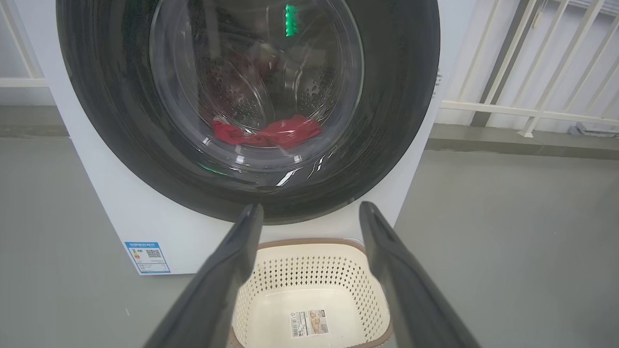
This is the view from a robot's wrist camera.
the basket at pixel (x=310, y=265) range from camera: 58.1 cm
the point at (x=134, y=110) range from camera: 35.7 cm
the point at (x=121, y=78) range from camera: 33.9 cm
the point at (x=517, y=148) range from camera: 149.0 cm
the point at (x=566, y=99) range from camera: 150.7 cm
